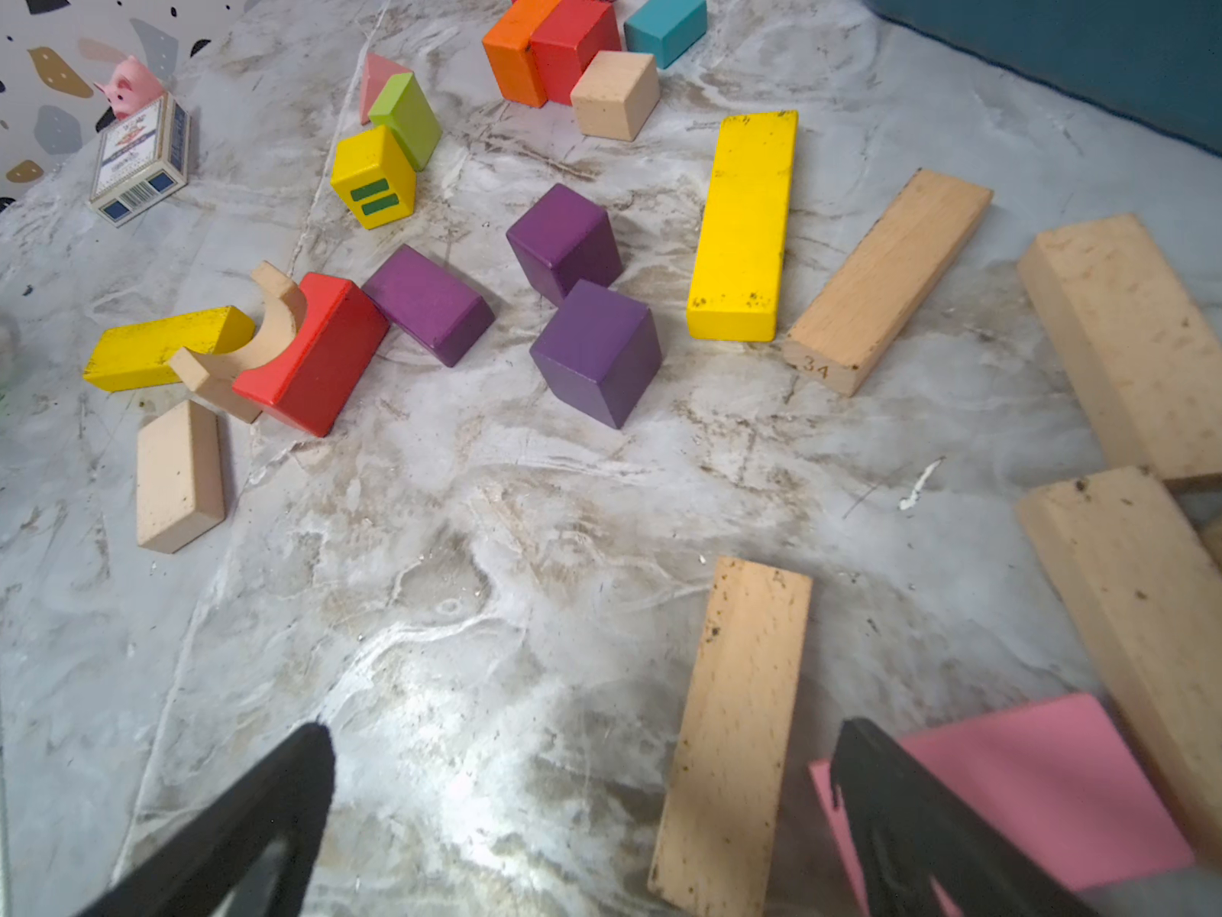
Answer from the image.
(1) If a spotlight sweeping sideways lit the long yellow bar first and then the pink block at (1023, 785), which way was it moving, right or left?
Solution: Right.
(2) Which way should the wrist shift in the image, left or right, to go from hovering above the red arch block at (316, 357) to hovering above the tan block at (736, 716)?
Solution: Right.
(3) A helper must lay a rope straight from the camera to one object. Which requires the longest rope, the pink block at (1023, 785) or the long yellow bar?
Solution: The long yellow bar.
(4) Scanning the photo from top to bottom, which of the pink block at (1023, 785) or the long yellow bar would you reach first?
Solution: The long yellow bar.
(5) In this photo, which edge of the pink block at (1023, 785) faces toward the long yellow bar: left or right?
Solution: Left.
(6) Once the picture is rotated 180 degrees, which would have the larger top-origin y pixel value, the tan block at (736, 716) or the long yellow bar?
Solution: The long yellow bar.
